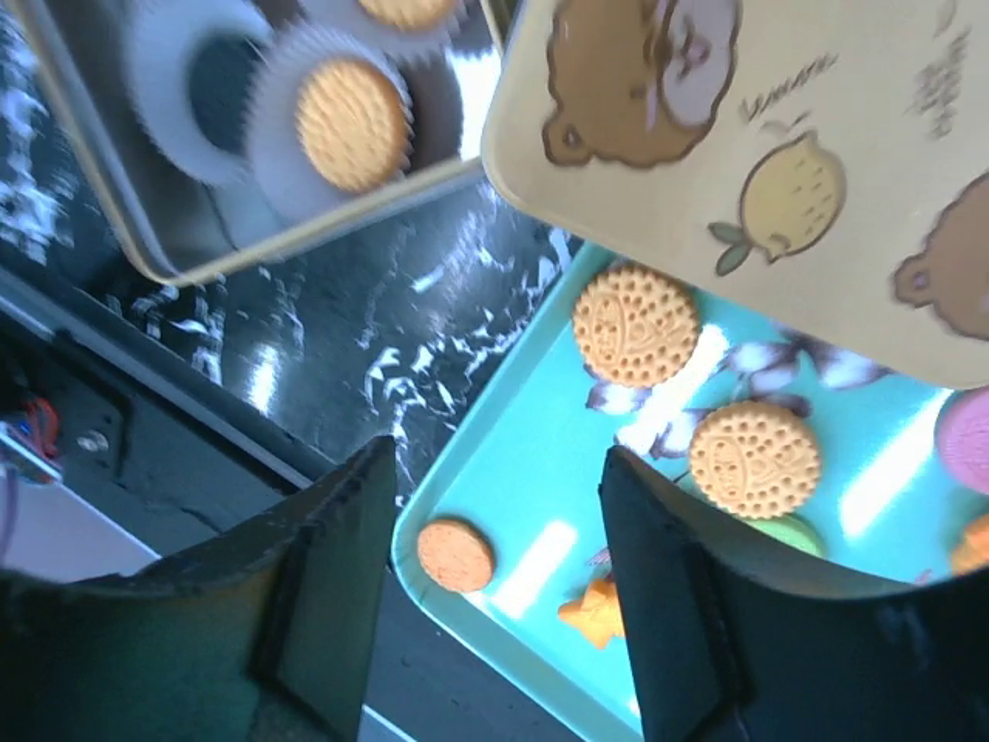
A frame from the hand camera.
Prompt: Viewing the camera frame through a mirror by mistake, on which side of the gripper would the orange cookie at pixel <753, 452> seem to be, left or right?
Response: left

Prompt: From the camera's view, which way, right or left, would the orange cookie at pixel <753, 452> need to slide to meet the gripper?
Response: left

